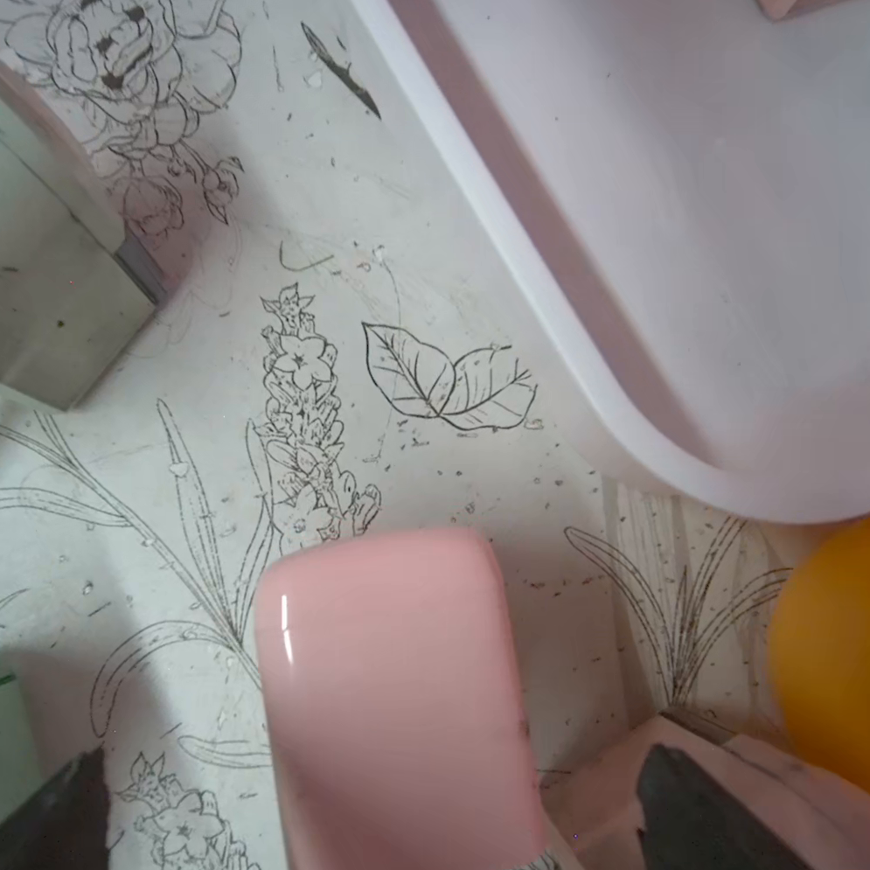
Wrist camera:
Which way should the camera pan to push the white tray at (854, 228) further from the centre of the view, left or right?
1: right
2: left
Answer: 2
Is a rightward sweep from the image centre the one that risks meeting the white tray at (854, 228)?
1: no
2: yes
Answer: 2
